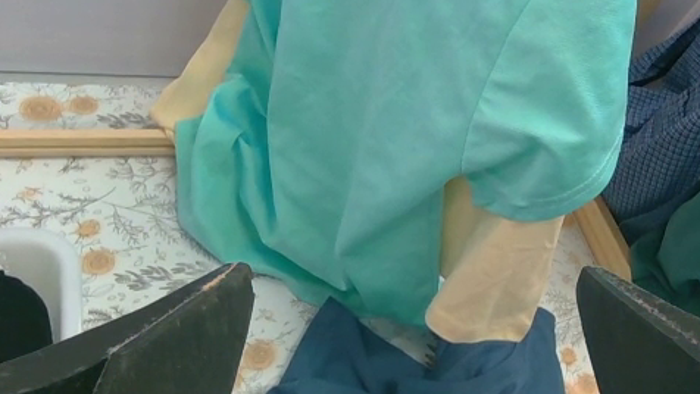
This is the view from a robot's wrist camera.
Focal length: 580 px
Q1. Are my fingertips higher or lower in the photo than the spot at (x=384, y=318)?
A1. In the photo, the fingertips appear higher than the spot at (x=384, y=318).

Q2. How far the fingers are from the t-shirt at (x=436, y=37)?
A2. That's about 0.238 m.

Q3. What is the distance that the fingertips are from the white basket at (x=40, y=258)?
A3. approx 0.404 m

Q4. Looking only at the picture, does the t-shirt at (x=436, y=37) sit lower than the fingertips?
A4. No.

